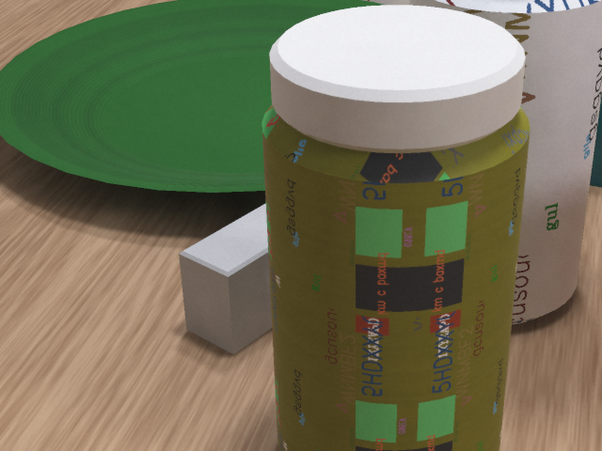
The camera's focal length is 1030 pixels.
Measure how far pixel (464, 312) and the jar at pixel (393, 227) are from each other.
Answer:
3.2 cm.
What's nearer the camera in this picture, pixel (241, 63) or pixel (205, 287)?
Answer:
Pixel (205, 287).
More than 12 cm between the camera and the jar at pixel (393, 227)? Yes or no?
Answer:
Yes.
Say the depth of pixel (8, 341).
Answer:
35.9 cm.
Find the real distance, not the image one, between pixel (241, 63) and pixel (398, 0).
Answer:
10.1 cm.
how far between pixel (205, 287) and pixel (455, 0)
Answer:
12.2 cm.
What distance separates pixel (166, 269) from the camera?
Answer:
39.6 cm.
Which of pixel (455, 0) or pixel (398, 0) is the shorter distance from the camera?
Answer:
Pixel (455, 0).
